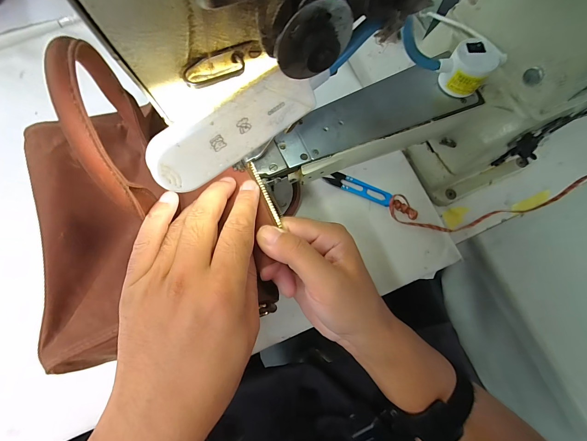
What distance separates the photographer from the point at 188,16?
0.269 ft

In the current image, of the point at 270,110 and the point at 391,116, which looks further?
the point at 391,116

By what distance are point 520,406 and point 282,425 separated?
1.865 feet

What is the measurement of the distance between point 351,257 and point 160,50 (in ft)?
0.57

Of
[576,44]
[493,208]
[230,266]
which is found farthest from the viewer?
[493,208]

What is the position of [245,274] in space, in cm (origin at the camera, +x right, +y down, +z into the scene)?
(-3.0, 3.4, 17.2)

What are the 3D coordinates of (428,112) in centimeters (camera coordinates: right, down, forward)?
(12.2, -9.7, 24.9)

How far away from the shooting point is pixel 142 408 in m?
0.14

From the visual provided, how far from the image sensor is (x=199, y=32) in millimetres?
91

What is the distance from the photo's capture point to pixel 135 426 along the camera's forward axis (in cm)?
14.0

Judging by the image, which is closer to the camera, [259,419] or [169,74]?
[169,74]

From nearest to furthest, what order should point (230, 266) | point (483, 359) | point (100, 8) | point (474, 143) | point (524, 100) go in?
point (100, 8) < point (230, 266) < point (524, 100) < point (474, 143) < point (483, 359)

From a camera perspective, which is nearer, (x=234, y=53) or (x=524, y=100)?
(x=234, y=53)

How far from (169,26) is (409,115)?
22.3 centimetres

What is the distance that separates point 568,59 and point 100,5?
11.73 inches

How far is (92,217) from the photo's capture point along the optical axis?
0.25 m

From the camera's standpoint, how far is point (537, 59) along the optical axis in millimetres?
228

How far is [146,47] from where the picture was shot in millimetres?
86

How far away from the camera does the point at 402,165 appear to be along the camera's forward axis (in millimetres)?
382

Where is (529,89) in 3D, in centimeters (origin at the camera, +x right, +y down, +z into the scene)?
(20.6, -11.4, 24.1)

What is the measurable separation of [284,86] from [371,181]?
287mm

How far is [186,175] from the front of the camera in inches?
4.52

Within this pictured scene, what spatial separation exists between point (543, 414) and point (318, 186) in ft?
2.25
